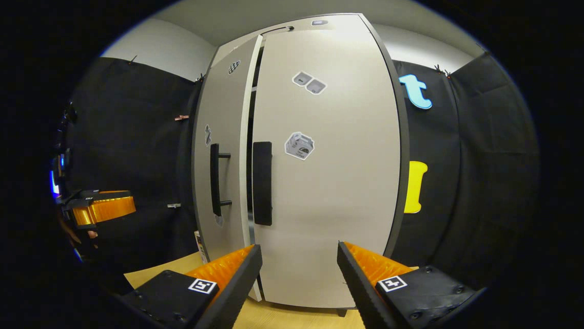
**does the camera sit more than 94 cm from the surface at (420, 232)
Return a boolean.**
False

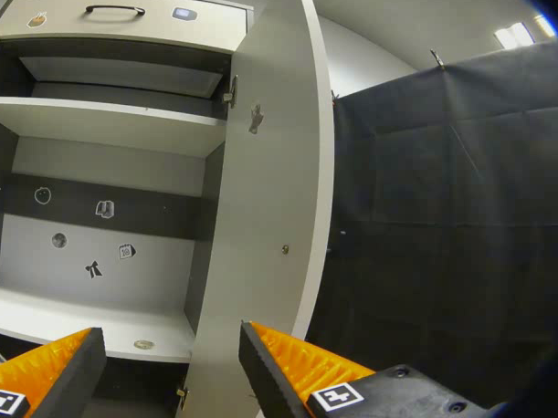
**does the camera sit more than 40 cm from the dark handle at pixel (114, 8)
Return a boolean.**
False

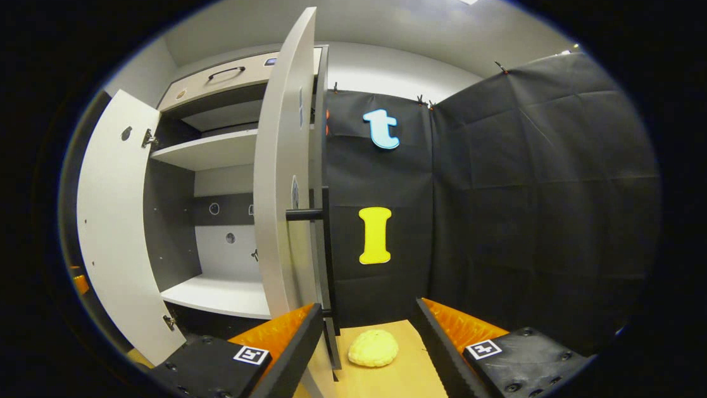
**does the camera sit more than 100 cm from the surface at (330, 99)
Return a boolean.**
False

